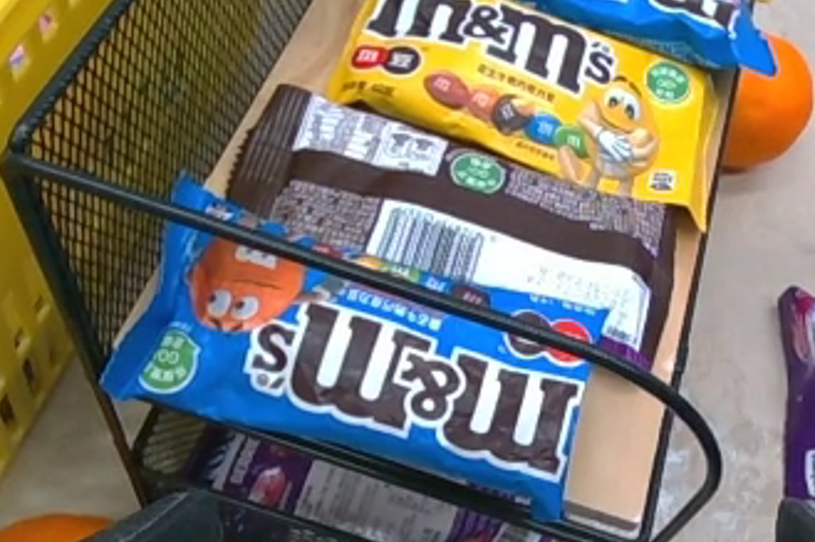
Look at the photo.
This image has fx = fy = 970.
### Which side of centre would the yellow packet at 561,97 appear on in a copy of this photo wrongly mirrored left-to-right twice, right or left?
right

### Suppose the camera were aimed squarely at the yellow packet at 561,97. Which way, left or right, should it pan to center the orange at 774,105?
right

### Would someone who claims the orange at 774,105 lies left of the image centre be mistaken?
yes

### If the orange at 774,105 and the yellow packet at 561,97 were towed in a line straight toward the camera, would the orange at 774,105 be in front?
no

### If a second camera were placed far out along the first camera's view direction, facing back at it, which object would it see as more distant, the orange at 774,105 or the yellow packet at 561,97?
the yellow packet

